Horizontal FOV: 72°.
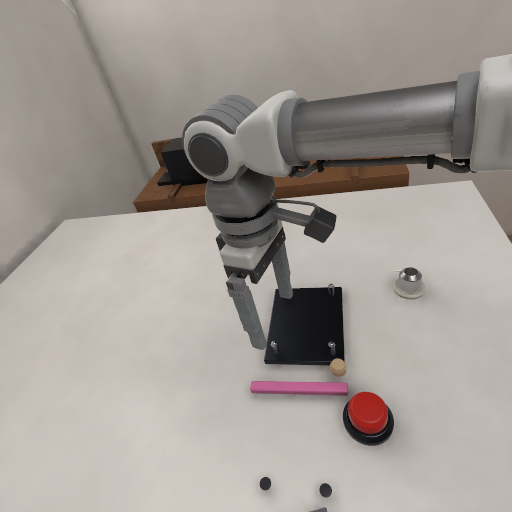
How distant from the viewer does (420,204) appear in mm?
903

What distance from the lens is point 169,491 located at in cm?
49.9

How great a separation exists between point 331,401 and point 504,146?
0.456 m

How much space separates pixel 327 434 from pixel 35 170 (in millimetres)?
1243

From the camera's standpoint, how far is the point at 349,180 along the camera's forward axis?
1040 millimetres

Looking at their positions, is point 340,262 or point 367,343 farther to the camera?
point 340,262

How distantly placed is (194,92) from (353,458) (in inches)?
60.82

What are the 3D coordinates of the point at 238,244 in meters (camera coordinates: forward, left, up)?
(0.362, 0.018, 0.012)

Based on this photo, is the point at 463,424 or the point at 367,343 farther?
the point at 367,343

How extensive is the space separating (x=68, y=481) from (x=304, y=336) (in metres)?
0.441

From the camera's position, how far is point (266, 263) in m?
0.390

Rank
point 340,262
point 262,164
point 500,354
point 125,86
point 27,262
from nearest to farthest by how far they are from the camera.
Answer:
point 262,164 → point 500,354 → point 340,262 → point 27,262 → point 125,86

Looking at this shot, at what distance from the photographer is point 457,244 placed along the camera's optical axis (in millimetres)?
763

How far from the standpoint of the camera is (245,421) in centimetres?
55.5

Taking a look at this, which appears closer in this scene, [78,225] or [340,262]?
[340,262]

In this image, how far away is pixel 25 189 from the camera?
116.5 centimetres

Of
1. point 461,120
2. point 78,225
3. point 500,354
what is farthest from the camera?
point 78,225

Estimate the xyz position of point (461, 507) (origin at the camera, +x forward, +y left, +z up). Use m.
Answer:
(0.420, -0.247, -0.302)

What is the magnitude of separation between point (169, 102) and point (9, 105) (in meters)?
0.670

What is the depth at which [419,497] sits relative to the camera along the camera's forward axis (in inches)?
17.13

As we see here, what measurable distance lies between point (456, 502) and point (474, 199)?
2.289 feet

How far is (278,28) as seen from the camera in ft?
4.476

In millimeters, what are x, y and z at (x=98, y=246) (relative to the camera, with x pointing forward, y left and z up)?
(1073, 484, 29)
